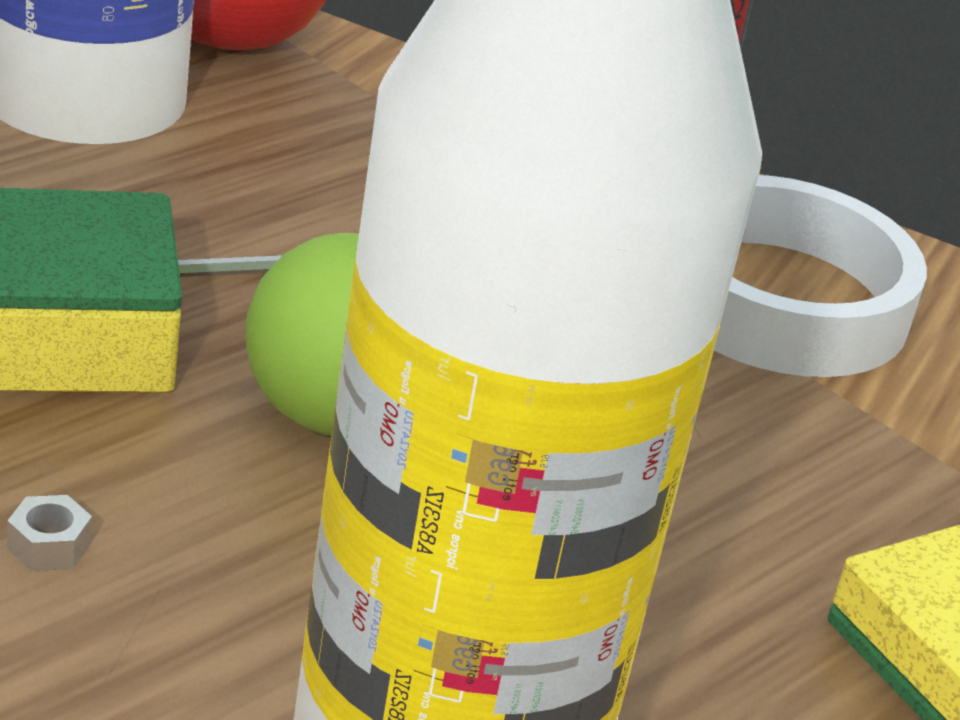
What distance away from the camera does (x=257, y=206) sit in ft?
2.34

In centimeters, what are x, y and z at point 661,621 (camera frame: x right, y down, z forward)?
(5.0, 7.3, 56.4)

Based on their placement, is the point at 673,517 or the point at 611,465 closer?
the point at 611,465

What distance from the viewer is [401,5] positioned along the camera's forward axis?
2.34 metres

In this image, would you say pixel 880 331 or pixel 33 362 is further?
pixel 880 331

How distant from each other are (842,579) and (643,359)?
0.20 m

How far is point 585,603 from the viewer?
0.42 m

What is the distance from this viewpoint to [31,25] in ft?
2.32

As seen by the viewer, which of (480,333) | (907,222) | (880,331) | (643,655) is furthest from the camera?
(907,222)

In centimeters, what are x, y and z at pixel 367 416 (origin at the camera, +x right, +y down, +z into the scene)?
(-2.3, 1.1, 41.2)

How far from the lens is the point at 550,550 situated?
410 mm

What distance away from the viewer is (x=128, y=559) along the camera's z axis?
55.2 centimetres

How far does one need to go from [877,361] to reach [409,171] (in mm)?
344

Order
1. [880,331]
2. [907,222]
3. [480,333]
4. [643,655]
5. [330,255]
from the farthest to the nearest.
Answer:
[907,222]
[880,331]
[330,255]
[643,655]
[480,333]

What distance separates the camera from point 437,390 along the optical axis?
1.291ft

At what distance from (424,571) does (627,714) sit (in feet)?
0.44

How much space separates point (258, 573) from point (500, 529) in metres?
0.16

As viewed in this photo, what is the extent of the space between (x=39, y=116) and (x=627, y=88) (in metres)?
0.41

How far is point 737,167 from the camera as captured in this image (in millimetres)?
381

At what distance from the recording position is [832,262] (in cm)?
74.1

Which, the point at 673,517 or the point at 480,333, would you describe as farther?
the point at 673,517

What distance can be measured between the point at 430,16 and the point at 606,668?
15.0 centimetres

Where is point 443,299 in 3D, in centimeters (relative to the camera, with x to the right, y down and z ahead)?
(-0.7, -1.1, 38.3)
